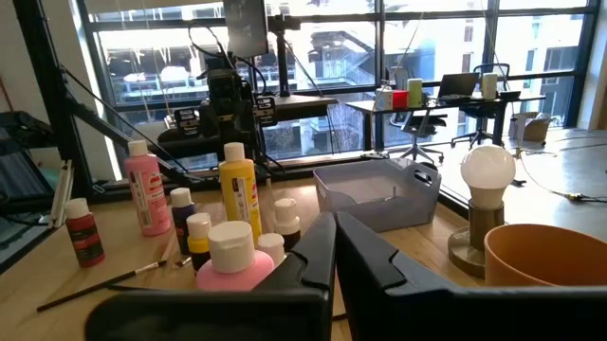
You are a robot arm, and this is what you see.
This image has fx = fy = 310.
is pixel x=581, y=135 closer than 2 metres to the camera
No.

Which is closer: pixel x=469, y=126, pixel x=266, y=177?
Pixel x=266, y=177.

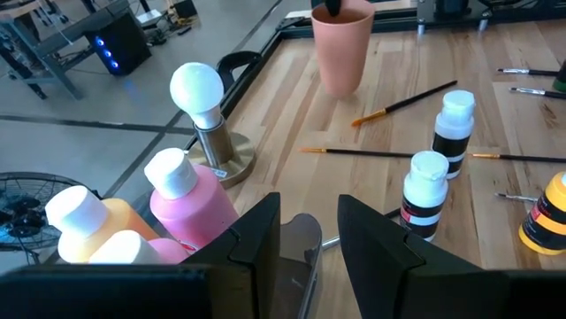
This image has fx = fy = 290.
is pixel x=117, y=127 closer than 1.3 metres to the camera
No.

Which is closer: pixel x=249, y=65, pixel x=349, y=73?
Pixel x=349, y=73.

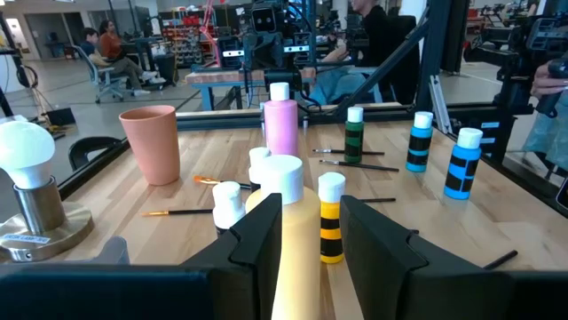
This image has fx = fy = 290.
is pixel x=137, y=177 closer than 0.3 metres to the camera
No.

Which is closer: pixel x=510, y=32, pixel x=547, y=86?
Pixel x=547, y=86.

